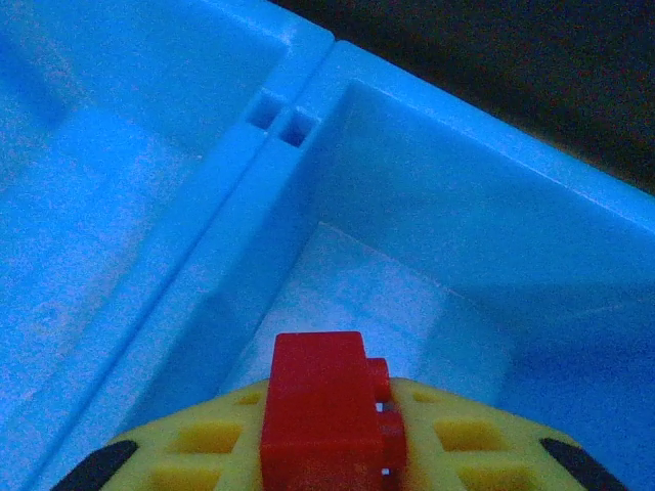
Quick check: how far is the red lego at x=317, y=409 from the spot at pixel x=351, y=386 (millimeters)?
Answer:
9 millimeters.
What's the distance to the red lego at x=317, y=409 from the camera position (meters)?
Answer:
0.068 meters.
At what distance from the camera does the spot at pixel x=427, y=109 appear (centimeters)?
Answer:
12.1 centimeters.
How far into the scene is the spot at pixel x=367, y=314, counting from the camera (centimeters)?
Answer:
21.0 centimeters.
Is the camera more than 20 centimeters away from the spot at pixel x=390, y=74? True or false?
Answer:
False.
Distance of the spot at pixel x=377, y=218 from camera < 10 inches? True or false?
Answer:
True.
